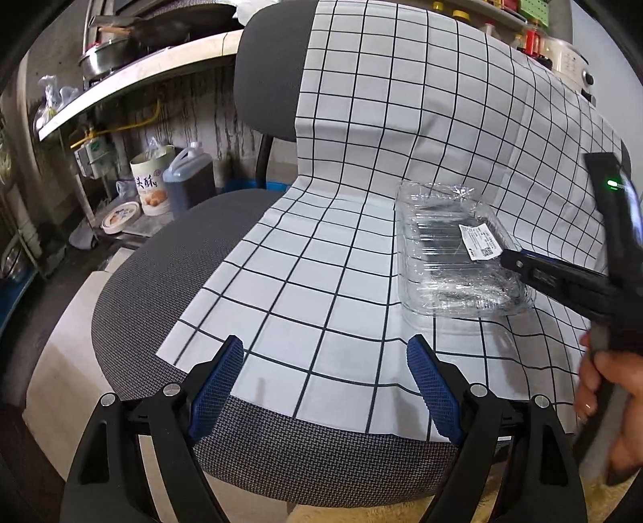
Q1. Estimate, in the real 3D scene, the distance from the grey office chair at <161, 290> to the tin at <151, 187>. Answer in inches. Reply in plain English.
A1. As the crow flies, the grey office chair at <161, 290> to the tin at <151, 187> is 35.3 in.

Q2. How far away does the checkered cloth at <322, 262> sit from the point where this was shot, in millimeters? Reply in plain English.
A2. From the viewpoint of this photo, the checkered cloth at <322, 262> is 253 mm away.

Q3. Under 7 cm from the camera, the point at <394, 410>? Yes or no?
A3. No.

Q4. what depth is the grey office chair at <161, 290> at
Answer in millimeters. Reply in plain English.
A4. The distance from the camera to the grey office chair at <161, 290> is 197 mm.

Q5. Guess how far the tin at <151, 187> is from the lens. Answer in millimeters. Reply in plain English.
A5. The z-distance from the camera to the tin at <151, 187> is 793 mm.

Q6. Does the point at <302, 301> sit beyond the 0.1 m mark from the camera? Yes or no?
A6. Yes.

